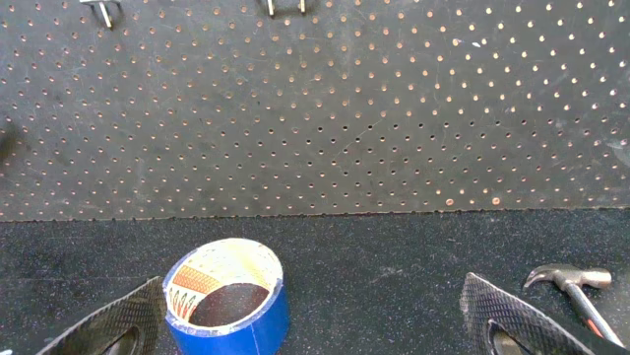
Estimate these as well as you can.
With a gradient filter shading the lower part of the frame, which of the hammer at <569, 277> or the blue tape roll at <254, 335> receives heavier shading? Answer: The blue tape roll.
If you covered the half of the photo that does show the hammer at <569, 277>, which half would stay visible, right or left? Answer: Left.
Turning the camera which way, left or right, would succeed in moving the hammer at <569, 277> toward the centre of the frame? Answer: Right.
